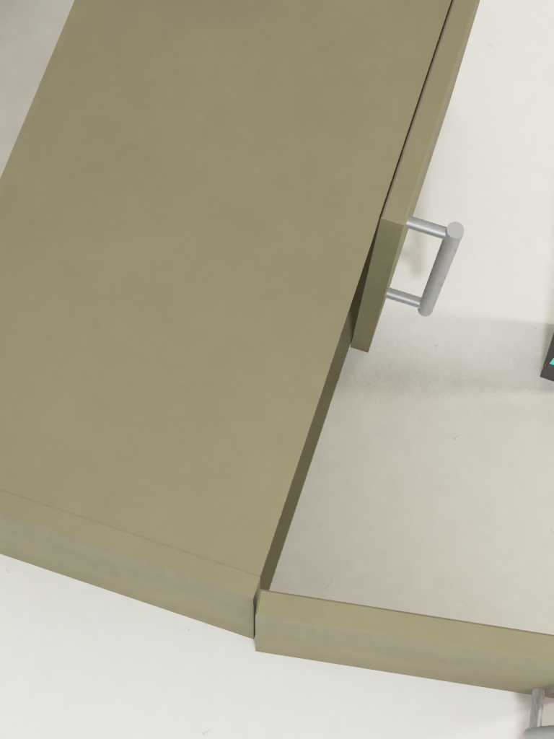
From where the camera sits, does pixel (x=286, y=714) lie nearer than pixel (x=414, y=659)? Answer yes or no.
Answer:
No
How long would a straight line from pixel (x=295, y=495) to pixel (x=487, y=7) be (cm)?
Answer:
43.5 centimetres
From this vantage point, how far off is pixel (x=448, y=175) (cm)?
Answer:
108.3 centimetres
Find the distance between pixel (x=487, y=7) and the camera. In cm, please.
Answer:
112.4 centimetres
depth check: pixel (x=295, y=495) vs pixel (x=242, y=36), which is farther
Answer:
Pixel (x=295, y=495)
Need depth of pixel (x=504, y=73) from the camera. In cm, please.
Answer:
110.8 centimetres
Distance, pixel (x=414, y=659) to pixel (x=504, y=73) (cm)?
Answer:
50.3 centimetres
